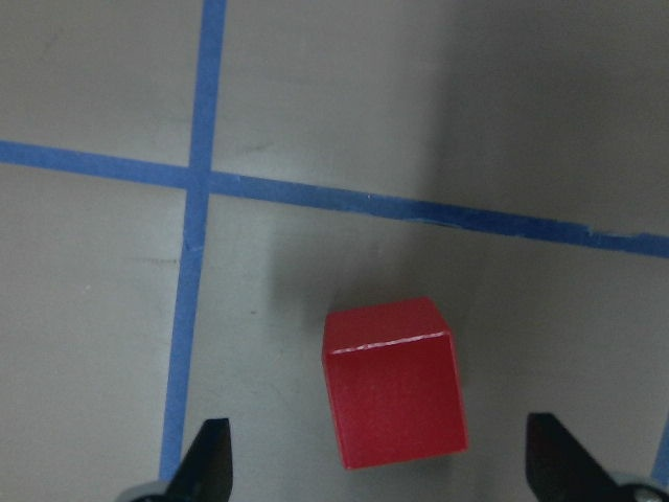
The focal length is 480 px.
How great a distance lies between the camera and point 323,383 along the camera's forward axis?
231 mm

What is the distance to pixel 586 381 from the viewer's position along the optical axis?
22.8cm

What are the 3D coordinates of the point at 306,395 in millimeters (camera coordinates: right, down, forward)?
(-15, 68, 232)

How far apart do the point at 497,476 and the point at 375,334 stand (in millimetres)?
113

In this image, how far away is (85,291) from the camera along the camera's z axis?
225mm

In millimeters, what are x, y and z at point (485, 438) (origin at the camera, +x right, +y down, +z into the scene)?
(71, 90, 234)

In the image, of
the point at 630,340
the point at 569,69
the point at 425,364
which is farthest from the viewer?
the point at 630,340

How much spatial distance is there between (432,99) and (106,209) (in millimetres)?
152

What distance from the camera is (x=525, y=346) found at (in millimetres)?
225

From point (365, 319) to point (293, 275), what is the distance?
0.133 feet

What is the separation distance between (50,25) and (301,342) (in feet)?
0.575

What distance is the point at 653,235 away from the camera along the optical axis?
0.215m

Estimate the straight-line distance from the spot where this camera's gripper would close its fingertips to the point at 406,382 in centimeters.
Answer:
2.4

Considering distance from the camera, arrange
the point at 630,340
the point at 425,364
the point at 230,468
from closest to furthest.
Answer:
the point at 230,468, the point at 425,364, the point at 630,340

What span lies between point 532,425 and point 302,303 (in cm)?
11.4

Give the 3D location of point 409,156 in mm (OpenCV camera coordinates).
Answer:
(31, -42, 211)

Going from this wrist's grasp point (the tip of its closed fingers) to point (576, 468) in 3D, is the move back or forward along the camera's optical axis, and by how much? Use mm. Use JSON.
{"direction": "back", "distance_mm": 46}

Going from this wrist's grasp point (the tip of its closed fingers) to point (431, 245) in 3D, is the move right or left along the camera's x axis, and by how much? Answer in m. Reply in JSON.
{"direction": "right", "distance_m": 0.030}

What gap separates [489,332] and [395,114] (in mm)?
107

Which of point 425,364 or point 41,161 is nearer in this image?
point 425,364

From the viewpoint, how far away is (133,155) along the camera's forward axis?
213 millimetres

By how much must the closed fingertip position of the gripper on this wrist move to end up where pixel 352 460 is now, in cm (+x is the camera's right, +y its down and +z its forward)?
(-0.7, 2.1, 2.3)

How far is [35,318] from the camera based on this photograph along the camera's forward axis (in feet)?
0.748

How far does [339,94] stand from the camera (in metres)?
0.207

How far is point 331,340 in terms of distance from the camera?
187mm

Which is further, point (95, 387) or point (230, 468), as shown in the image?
point (95, 387)

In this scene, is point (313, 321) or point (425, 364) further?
point (313, 321)
